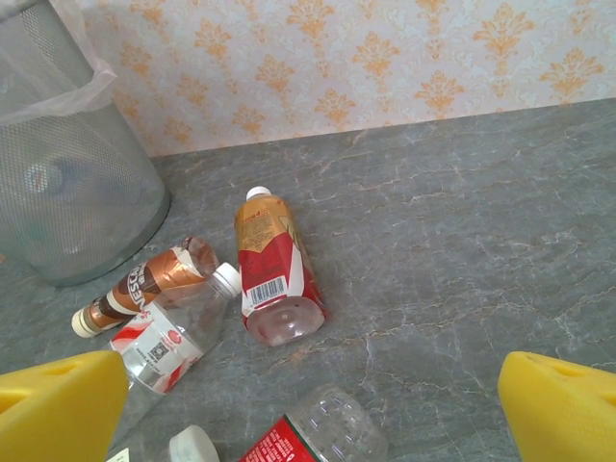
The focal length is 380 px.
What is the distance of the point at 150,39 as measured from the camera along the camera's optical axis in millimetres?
531

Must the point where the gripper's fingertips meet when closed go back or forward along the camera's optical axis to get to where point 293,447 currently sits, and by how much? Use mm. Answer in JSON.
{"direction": "forward", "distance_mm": 126}

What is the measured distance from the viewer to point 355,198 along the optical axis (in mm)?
442

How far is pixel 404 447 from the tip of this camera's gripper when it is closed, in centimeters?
20.7

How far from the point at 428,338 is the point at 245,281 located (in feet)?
0.512

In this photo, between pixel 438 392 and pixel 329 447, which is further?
pixel 438 392

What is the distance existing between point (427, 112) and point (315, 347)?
350 millimetres

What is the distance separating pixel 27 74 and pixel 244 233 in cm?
23.9

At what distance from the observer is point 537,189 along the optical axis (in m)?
0.371

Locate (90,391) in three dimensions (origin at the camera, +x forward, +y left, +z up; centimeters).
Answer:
(8.0, 4.8, -3.5)

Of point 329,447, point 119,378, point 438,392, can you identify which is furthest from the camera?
point 438,392

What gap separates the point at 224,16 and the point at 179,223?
27.7 centimetres

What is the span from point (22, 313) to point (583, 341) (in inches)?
23.99

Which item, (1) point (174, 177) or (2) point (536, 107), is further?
(1) point (174, 177)

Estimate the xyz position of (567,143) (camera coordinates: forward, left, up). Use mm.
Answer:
(402, -276, 91)

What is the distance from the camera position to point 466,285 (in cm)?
32.3

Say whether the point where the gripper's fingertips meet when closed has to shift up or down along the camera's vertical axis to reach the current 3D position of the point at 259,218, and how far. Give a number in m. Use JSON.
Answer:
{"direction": "up", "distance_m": 0.045}

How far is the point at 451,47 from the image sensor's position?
1.442 feet

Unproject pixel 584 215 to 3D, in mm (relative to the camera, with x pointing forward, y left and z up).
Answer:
(336, -246, 11)

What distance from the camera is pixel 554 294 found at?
11.61 inches

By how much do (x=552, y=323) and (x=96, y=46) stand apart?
2.215 feet

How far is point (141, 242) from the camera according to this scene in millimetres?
498

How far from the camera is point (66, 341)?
423 millimetres

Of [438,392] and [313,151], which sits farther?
[313,151]

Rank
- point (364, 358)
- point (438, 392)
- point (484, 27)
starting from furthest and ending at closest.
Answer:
point (484, 27), point (364, 358), point (438, 392)

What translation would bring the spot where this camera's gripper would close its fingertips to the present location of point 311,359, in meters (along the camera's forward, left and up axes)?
(0.226, 0.001, -0.077)

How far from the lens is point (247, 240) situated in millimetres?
350
